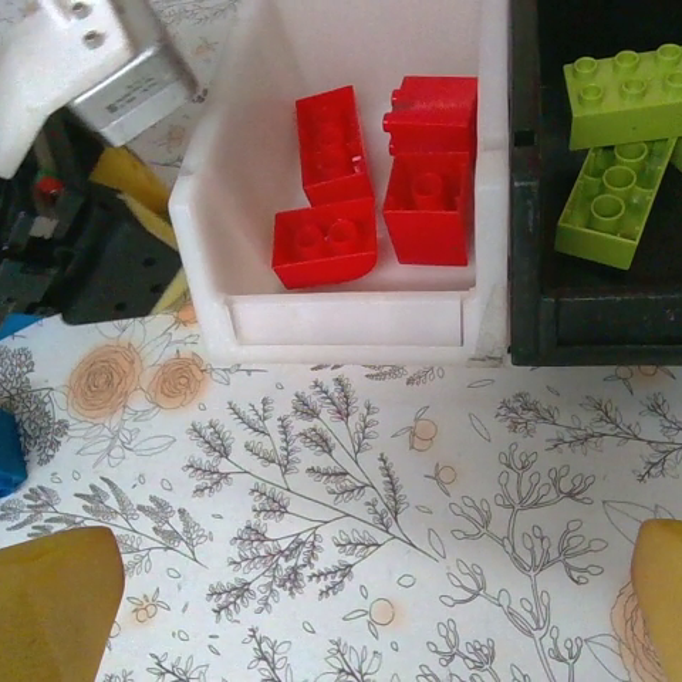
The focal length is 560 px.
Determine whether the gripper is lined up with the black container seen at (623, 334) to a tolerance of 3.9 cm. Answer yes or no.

no

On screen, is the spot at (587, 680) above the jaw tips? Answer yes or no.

no

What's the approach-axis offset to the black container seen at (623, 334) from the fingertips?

0.101 m

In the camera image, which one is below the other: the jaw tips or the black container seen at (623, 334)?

the jaw tips

